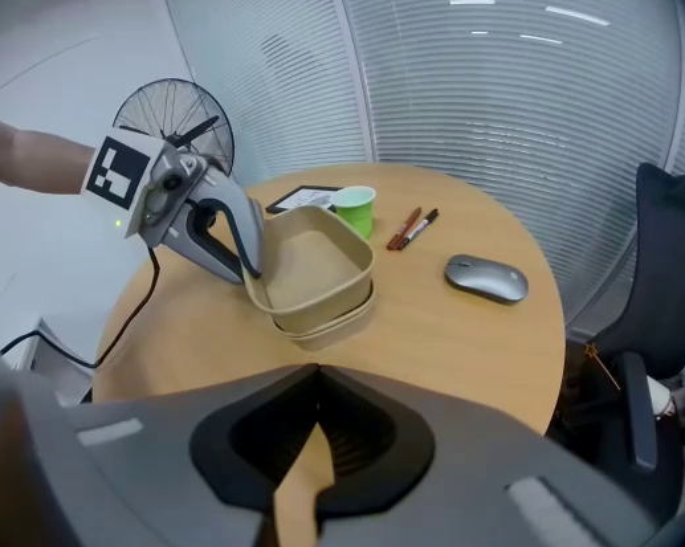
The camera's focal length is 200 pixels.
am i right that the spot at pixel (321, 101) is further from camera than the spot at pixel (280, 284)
yep
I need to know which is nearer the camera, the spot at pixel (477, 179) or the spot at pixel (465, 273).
the spot at pixel (465, 273)
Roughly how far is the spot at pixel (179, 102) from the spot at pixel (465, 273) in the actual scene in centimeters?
132.8cm
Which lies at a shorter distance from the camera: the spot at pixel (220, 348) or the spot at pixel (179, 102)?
the spot at pixel (220, 348)
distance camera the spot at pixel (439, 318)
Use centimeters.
22.0cm
